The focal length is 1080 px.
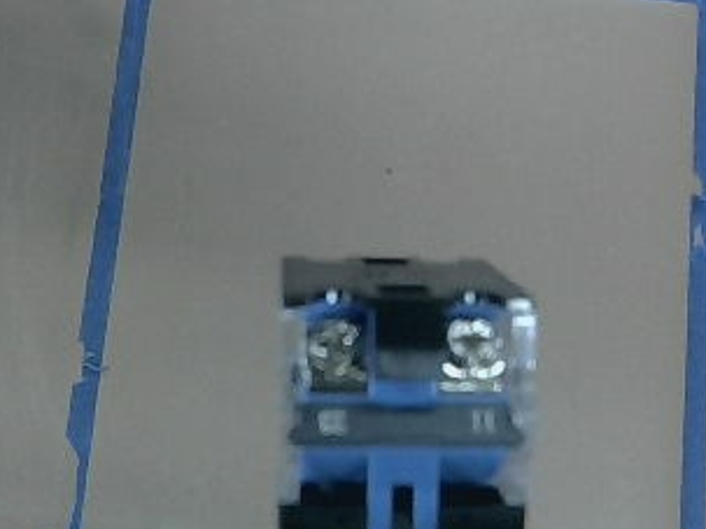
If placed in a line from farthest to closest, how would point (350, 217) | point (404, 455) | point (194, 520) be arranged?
point (350, 217)
point (194, 520)
point (404, 455)

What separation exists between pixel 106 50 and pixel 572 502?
0.26m

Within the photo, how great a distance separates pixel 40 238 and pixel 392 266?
30.4cm

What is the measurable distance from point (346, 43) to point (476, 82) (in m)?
0.06

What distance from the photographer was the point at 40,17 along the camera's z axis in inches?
17.20

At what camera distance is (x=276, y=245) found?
430 mm

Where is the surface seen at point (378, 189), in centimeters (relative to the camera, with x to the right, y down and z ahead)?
(1.0, -3.0, 43.8)

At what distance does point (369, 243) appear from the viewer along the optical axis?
1.422 feet

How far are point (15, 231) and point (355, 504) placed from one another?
1.070 feet

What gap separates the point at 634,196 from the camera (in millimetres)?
449

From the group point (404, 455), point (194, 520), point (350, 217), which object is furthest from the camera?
point (350, 217)

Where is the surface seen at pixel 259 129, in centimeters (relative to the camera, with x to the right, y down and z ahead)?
(-3.8, -5.5, 43.8)

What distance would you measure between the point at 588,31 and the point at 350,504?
370mm

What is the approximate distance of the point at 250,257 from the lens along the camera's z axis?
1.404ft

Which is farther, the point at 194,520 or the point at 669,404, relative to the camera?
the point at 669,404

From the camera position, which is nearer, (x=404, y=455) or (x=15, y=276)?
(x=404, y=455)

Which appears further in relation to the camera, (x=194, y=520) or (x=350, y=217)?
(x=350, y=217)

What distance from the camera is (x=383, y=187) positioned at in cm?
43.9

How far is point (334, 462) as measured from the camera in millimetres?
124

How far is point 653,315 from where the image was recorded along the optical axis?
1.446ft

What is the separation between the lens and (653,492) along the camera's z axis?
428 mm

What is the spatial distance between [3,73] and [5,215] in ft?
0.19

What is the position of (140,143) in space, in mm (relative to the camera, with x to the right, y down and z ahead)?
(-86, -49, 432)
